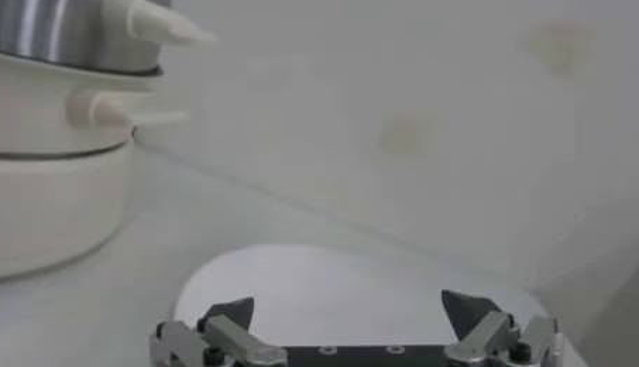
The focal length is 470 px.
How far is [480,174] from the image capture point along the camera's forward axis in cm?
62.8

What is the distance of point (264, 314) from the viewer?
1.191ft

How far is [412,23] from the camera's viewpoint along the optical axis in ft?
1.957

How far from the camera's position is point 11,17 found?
24.8cm

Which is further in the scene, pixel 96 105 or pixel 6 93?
pixel 96 105

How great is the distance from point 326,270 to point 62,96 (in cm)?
27.0

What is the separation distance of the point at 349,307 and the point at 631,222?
1.483 ft

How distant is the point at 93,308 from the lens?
1.035 feet

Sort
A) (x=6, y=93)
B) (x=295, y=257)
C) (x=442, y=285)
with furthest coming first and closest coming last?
(x=442, y=285) > (x=295, y=257) > (x=6, y=93)

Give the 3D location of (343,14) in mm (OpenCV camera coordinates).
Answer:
(31, -218, 606)

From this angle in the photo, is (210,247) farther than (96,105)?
Yes

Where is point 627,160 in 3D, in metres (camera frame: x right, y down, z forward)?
(0.409, -0.031, 0.605)

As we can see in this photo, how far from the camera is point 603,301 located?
652 millimetres

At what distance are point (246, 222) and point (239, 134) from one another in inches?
6.14

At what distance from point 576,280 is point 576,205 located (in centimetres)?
11.2

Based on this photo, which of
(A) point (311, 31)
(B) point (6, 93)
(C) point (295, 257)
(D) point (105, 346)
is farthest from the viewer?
(A) point (311, 31)

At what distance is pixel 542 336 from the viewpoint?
6.49 inches

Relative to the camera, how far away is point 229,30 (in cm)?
62.9

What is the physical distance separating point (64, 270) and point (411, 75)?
456mm

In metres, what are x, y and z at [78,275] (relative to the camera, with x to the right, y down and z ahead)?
(-0.178, 0.068, 0.343)

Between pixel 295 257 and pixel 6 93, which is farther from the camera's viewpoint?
pixel 295 257

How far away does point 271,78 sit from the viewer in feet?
2.067

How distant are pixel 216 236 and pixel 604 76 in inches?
20.40
